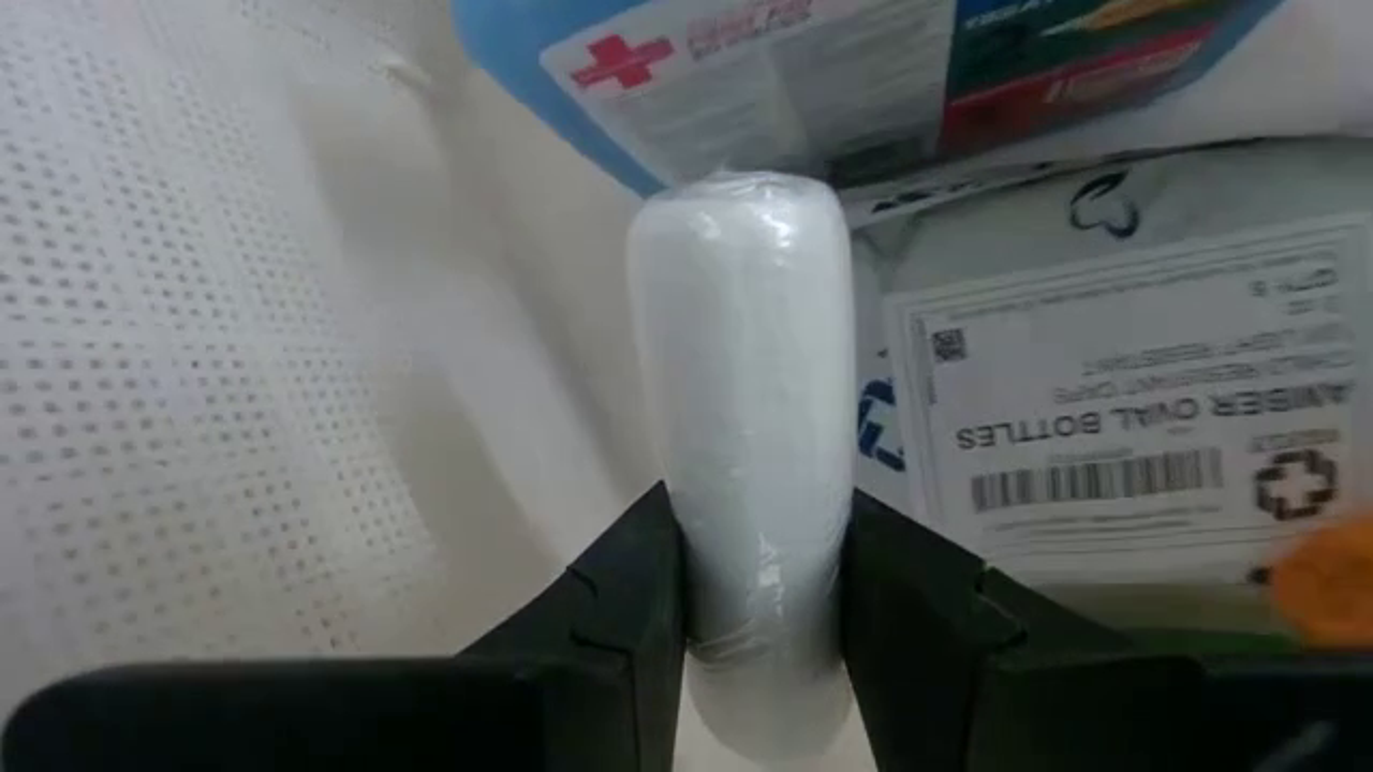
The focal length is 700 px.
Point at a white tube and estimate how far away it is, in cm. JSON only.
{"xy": [745, 408], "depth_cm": 8.0}
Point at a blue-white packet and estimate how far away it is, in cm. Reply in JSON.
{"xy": [859, 67], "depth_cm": 13.6}
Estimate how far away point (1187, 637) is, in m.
0.166
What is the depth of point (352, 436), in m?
0.147
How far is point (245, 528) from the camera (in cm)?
11.7
